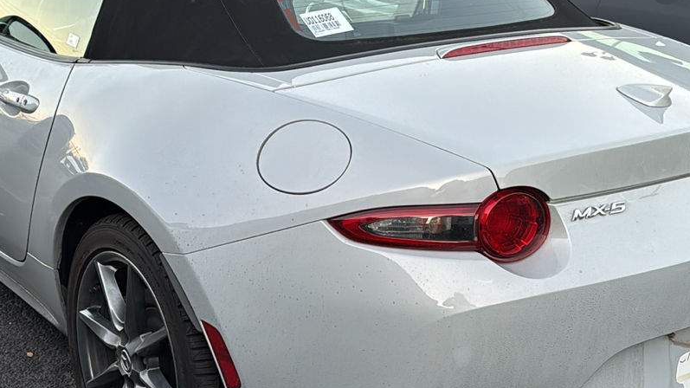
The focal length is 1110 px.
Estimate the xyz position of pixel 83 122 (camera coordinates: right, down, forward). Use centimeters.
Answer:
(-66, -18, 279)

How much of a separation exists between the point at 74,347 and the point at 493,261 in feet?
4.18

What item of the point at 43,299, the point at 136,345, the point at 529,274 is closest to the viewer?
the point at 529,274

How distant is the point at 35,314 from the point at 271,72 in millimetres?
1590

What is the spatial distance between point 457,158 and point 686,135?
1.90ft

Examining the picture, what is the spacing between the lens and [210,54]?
278cm

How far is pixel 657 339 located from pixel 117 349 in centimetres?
129

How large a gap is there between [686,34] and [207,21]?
2489 millimetres

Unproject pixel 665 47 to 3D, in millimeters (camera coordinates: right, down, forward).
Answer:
(901, -413, 3157)

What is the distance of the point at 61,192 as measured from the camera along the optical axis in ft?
9.22

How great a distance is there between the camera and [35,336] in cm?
363

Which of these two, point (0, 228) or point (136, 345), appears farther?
point (0, 228)

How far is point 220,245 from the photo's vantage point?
7.63 ft

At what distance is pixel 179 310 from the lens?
244 centimetres

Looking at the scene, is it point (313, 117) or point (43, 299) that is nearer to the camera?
point (313, 117)

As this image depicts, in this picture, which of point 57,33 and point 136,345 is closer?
point 136,345

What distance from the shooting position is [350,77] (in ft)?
8.54

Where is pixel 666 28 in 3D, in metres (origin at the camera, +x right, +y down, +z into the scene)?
(1.34, -0.69, 4.67)

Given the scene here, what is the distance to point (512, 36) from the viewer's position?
3050 mm

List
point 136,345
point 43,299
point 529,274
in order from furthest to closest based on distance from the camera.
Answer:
point 43,299
point 136,345
point 529,274

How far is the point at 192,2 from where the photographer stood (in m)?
2.88

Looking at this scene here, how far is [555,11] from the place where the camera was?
10.9 feet

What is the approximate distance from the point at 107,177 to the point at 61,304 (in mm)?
613
